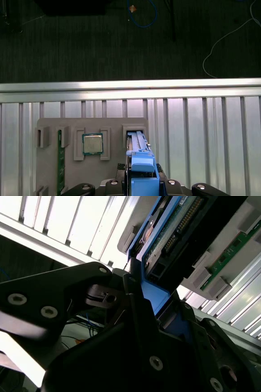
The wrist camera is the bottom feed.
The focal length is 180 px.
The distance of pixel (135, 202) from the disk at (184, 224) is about 183 mm.
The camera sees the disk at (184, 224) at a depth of 105 mm.
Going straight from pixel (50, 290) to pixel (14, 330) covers 21 mm.
